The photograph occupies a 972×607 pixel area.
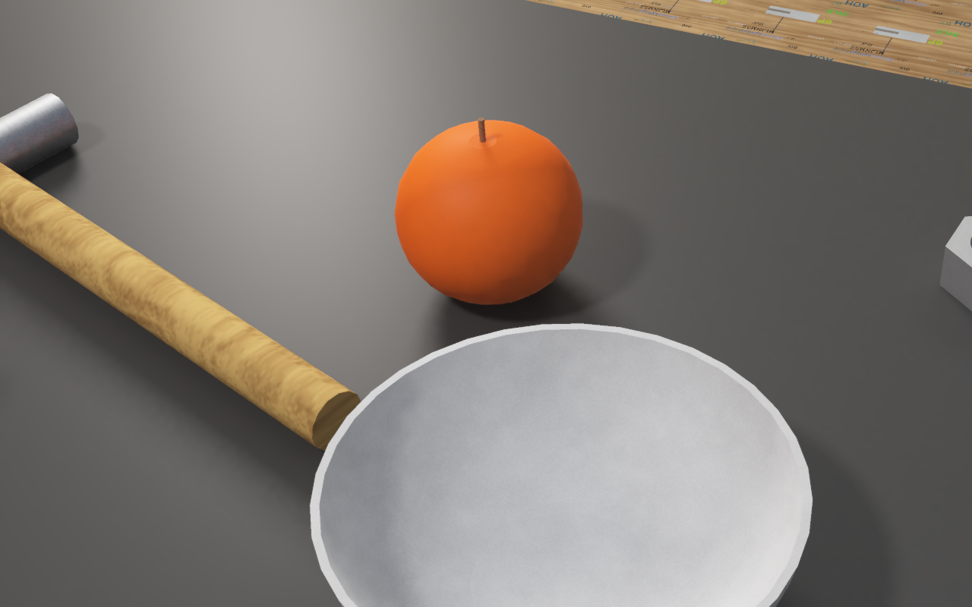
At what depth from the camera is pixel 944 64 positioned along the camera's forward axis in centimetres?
241.6

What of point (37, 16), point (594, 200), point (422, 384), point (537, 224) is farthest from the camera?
point (37, 16)

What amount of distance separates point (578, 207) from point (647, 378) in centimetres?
9.8

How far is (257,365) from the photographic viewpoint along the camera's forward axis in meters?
0.61

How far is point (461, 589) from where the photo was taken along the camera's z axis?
21.41 inches

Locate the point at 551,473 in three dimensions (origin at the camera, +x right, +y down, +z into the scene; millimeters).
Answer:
(24, 61, 578)

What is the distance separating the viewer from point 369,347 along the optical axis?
0.65 m

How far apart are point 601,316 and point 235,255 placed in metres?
0.17

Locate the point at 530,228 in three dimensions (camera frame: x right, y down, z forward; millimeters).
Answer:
(17, -29, 621)

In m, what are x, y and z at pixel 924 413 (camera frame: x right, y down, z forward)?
(0.164, 0.041, 0.599)

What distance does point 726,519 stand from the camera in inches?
21.43

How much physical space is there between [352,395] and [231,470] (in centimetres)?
5.4

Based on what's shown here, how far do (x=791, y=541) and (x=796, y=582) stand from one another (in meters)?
0.04

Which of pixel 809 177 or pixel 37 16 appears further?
pixel 37 16

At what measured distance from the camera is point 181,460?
60.7 cm

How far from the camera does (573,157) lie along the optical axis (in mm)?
742

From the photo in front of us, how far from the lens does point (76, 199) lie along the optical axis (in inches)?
29.30

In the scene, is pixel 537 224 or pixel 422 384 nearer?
pixel 422 384

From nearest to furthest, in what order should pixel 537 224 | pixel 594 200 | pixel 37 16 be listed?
pixel 537 224 → pixel 594 200 → pixel 37 16

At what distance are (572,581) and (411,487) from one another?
6.6 cm

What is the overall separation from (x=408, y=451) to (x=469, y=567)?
0.152 feet

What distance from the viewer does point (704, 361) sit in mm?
554

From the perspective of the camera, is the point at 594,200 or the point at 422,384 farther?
the point at 594,200
